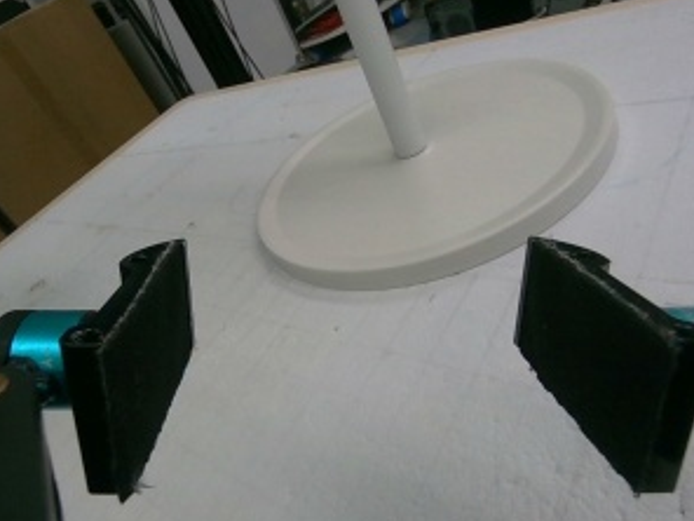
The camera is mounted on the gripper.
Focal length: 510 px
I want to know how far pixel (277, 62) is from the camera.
2608 millimetres
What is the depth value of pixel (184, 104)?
703 millimetres
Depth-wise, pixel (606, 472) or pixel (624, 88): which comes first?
Pixel (606, 472)
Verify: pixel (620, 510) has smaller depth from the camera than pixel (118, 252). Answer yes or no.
Yes
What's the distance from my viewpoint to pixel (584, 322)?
84 millimetres
